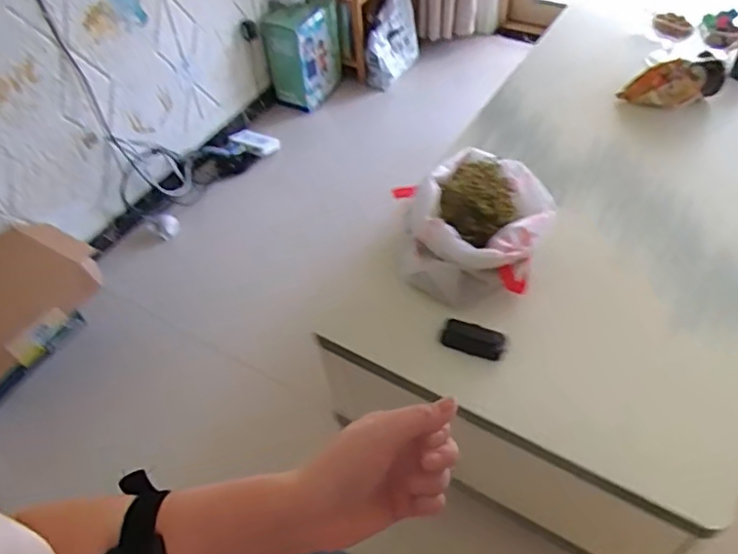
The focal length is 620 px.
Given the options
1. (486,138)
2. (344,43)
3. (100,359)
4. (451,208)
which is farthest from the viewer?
(344,43)

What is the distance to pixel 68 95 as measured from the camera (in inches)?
64.34

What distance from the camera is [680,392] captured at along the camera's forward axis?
1084 mm

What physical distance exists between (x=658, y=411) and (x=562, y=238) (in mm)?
357

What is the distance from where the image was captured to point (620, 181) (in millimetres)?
1265

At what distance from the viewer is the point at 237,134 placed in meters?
2.178

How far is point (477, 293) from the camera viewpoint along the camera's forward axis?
1.117 meters

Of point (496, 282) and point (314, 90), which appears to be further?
point (314, 90)

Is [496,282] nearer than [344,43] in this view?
Yes

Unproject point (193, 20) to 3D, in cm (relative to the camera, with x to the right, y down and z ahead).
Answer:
(-56.3, -82.4, 199.3)

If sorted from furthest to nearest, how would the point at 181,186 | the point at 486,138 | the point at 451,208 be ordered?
the point at 181,186 → the point at 486,138 → the point at 451,208

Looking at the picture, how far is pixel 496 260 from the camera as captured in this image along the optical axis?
103.7 centimetres

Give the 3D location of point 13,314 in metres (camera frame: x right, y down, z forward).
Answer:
(-0.857, 0.091, 1.493)

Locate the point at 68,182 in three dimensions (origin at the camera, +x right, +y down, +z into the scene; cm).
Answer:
(-83.9, -26.3, 173.2)

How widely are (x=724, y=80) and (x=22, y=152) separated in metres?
1.708

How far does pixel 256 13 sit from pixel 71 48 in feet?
2.917

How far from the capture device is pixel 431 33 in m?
2.497

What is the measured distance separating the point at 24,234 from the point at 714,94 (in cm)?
172.4

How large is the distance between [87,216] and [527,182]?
128.7 centimetres

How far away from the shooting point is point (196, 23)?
2022 millimetres

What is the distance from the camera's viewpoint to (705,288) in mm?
1104

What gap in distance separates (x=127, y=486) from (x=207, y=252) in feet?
4.425

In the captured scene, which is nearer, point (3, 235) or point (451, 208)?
point (451, 208)
